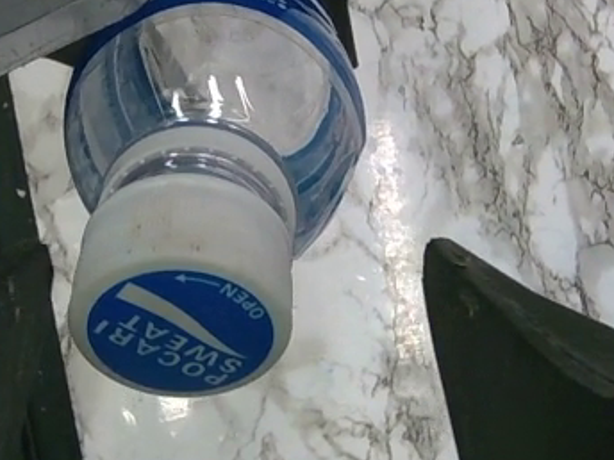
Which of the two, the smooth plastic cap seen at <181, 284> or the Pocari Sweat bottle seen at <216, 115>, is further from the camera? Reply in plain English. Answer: From the camera's viewpoint, the farther of the smooth plastic cap seen at <181, 284> and the Pocari Sweat bottle seen at <216, 115> is the Pocari Sweat bottle.
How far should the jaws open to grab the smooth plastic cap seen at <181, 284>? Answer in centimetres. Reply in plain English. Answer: The real-world width of the smooth plastic cap seen at <181, 284> is close to 2.7cm.
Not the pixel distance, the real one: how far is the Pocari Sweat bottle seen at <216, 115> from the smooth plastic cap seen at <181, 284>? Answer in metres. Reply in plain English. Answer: From the Pocari Sweat bottle seen at <216, 115> to the smooth plastic cap seen at <181, 284> it is 0.037m.
